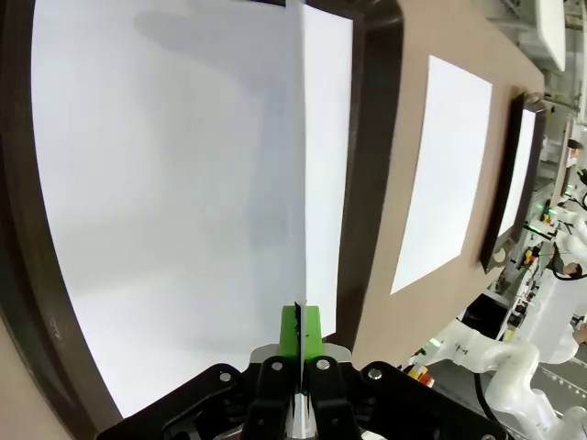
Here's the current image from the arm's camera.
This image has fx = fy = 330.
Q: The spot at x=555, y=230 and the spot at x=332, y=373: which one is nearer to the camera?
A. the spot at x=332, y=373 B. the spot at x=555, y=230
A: A. the spot at x=332, y=373
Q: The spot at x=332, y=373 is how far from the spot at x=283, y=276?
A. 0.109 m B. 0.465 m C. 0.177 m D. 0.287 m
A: C. 0.177 m
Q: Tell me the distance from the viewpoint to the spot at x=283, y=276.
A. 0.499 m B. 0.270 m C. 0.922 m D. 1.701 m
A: B. 0.270 m
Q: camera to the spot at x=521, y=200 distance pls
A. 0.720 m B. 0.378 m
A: A. 0.720 m
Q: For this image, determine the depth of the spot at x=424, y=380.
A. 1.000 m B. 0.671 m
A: A. 1.000 m
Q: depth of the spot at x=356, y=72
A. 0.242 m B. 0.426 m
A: A. 0.242 m
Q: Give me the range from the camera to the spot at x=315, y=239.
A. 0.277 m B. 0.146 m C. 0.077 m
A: A. 0.277 m
